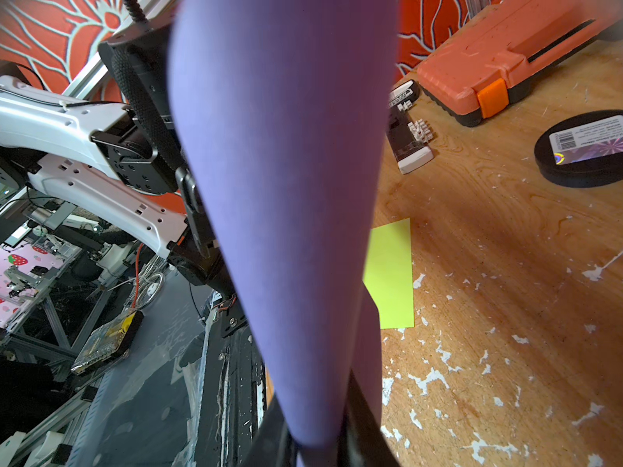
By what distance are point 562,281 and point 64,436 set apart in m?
0.92

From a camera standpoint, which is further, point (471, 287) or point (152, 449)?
point (152, 449)

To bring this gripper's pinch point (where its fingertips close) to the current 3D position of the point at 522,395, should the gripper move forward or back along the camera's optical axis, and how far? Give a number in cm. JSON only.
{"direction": "forward", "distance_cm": 9.8}

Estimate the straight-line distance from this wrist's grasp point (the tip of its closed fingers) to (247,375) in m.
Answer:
0.32

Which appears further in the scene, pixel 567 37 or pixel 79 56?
pixel 79 56

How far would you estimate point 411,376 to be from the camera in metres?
0.25

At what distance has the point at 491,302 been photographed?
242mm

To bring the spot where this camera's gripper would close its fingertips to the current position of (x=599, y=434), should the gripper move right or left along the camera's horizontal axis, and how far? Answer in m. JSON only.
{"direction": "right", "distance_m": 0.179}

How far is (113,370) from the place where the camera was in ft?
2.11

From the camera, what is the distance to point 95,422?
1.806 ft

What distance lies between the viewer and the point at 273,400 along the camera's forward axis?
7.3cm

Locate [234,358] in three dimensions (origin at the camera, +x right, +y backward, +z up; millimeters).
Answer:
(-117, -409, -179)

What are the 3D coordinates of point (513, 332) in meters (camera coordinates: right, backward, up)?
(0.170, -0.219, -0.077)

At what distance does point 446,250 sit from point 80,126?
1.343 ft

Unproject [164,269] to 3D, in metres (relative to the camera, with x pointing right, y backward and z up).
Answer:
(-0.473, -0.855, -0.106)

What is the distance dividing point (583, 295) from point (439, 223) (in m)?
0.14

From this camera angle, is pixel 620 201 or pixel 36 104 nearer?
pixel 620 201

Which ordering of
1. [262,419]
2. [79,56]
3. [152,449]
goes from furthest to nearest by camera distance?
[79,56]
[152,449]
[262,419]

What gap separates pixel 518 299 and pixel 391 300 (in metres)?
0.12

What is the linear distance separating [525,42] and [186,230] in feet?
1.82

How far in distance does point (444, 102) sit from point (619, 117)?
207 millimetres

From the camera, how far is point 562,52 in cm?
32.5

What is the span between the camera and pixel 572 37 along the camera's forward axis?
1.049 feet

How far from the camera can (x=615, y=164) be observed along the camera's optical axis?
227mm

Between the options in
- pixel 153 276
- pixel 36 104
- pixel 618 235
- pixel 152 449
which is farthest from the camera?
pixel 153 276

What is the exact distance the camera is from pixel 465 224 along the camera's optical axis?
30.4cm

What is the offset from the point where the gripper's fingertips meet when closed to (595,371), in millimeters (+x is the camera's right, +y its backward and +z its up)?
(194, -83, -40)
